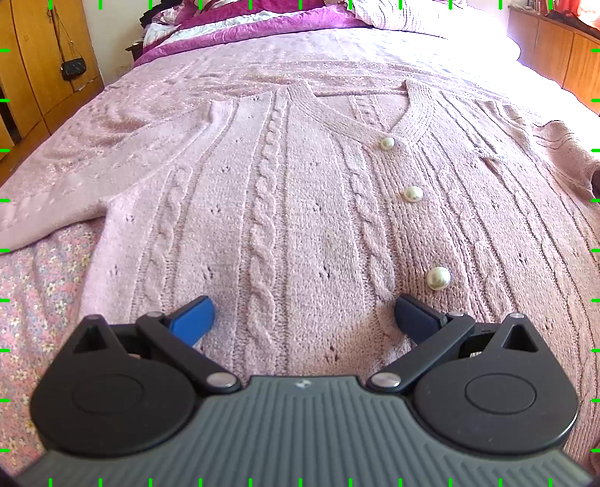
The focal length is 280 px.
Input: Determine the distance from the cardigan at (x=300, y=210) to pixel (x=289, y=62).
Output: About 427mm apart.
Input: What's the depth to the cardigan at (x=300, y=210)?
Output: It's about 183mm away.
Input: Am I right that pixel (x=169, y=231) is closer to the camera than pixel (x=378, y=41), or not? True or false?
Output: True.
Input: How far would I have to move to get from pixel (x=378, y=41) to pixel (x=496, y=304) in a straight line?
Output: Roughly 853mm.
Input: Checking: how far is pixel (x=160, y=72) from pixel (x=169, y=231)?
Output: 786mm or so.
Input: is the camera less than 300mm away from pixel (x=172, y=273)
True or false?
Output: True.
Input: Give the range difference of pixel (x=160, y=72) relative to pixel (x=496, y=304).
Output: About 541mm further away.
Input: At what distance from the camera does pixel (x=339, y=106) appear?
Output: The depth is 291mm.
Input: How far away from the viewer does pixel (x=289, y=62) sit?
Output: 460mm or so.
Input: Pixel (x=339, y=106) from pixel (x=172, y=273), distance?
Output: My estimate is 252mm.
